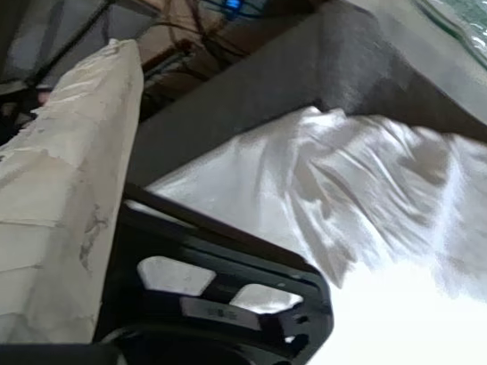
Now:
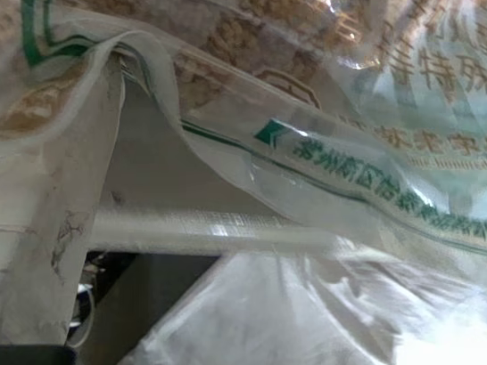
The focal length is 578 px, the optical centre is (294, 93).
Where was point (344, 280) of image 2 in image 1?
[317, 202]
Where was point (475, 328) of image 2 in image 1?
[421, 282]
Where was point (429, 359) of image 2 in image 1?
[372, 294]
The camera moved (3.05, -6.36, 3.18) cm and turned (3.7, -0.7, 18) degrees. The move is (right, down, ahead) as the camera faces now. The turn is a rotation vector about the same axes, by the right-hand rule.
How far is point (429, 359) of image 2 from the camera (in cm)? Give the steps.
In image 1: (372, 294)
Lens distortion: small
With the camera's turn undone = (372, 294) rotated by (-3.7, 0.7, -18) degrees = (447, 300)
Parallax in y = 300 - 359 = -59 px
Pixels from centre = 300 - 93 = 207 px
Depth = (focal length * move down - pixels from centre * move ahead) / parallax = (578 * (-6.36) - 207 * 3.18) / (-59) = (-3676.08 - 658.26) / (-59) = -4334.34 / (-59) = 73.5 cm
